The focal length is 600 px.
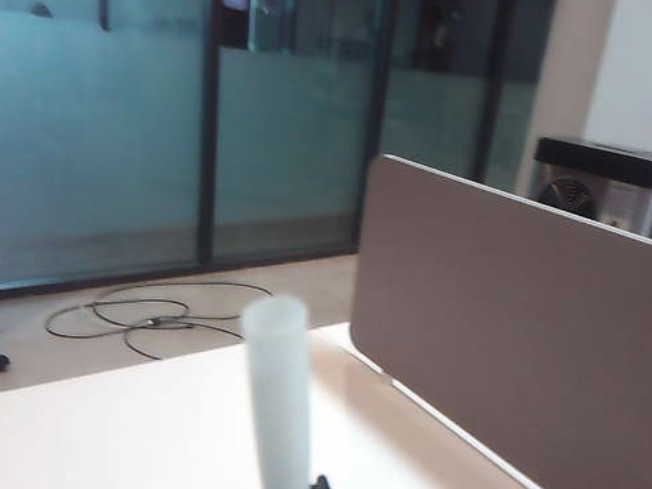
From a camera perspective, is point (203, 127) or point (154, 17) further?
point (203, 127)

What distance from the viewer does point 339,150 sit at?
3.400 m

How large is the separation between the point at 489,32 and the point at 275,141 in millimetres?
1623

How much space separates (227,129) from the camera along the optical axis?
2.954 metres

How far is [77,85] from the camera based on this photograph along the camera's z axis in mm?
2489

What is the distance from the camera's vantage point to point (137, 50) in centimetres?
259.5

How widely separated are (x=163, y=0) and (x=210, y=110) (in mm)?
487

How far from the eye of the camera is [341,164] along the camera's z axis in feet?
11.290

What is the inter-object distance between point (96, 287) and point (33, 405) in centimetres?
204.9

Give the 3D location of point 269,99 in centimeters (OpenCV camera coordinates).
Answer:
(-28.1, -72.2, 304.3)

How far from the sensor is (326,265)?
3.366 metres

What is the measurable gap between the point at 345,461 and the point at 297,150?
2606 mm

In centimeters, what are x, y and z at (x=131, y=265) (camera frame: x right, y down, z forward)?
(-90.9, 10.0, 285.8)

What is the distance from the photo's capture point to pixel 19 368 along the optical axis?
207.4 cm

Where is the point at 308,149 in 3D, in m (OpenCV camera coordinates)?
(-0.091, -0.513, 3.276)

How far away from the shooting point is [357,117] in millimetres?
3414

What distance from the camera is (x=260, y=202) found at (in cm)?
318.8

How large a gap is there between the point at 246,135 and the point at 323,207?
660 mm

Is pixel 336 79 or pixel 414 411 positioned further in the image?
pixel 336 79

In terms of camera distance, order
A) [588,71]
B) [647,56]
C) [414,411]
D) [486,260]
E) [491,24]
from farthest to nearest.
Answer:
[491,24], [588,71], [647,56], [414,411], [486,260]

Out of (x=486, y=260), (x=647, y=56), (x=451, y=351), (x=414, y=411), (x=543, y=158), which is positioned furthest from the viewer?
(x=647, y=56)

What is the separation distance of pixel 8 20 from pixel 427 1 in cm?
214.6

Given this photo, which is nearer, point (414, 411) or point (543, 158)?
point (414, 411)
